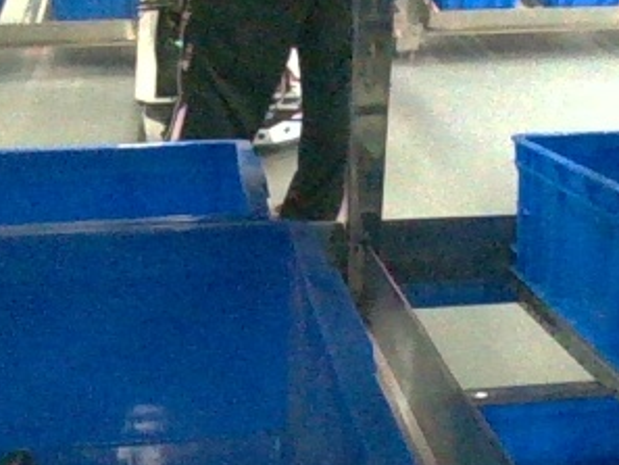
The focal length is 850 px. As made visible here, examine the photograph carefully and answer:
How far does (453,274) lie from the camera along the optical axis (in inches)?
39.23

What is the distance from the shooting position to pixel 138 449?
0.618 metres

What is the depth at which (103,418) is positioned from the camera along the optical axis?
2.020 ft

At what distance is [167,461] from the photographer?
608 mm

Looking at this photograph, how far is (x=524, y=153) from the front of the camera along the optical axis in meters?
0.947

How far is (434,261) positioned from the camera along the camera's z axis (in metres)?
0.993

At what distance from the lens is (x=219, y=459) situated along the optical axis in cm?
60.9

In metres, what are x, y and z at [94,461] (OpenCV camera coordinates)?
(-0.156, 0.167, 0.609)

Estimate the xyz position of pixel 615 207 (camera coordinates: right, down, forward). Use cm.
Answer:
(25.8, -2.1, 71.0)

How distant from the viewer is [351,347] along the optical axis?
394 millimetres

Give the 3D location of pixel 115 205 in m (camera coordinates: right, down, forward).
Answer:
(-0.207, -0.028, 0.908)

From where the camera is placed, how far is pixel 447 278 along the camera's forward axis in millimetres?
996

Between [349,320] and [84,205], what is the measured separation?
1.814 ft
